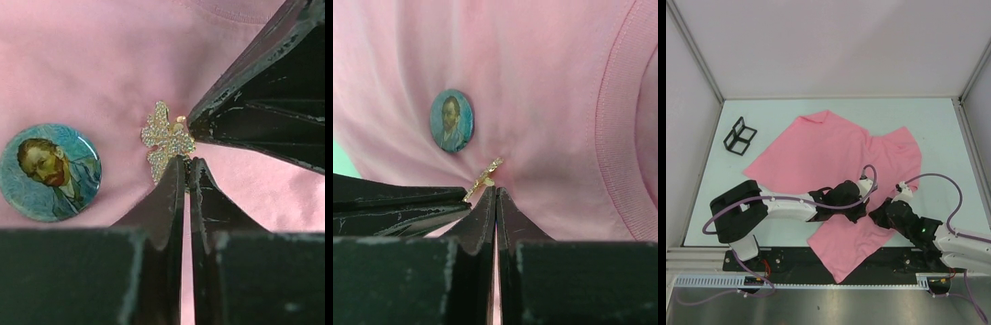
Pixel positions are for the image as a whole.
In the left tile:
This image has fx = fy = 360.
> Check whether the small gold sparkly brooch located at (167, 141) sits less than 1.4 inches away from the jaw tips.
Yep
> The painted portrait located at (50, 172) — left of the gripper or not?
Yep
